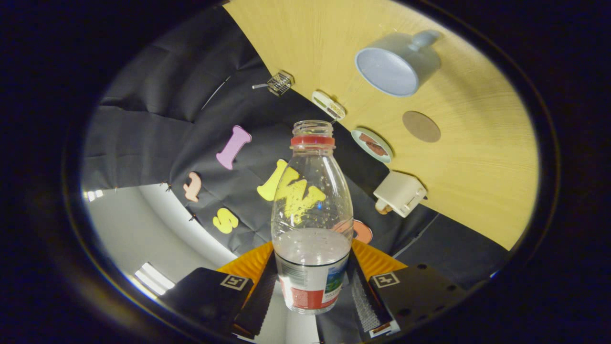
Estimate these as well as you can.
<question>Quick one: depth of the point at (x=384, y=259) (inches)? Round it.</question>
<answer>3 in.</answer>
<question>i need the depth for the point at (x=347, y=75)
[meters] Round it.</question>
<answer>0.29 m.</answer>
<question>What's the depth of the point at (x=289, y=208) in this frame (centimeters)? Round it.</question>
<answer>10 cm.</answer>
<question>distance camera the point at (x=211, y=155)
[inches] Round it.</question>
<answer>37 in.</answer>
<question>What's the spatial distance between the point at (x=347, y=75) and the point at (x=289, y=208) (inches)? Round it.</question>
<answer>15 in.</answer>
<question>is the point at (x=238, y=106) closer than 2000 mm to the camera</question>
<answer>Yes.</answer>
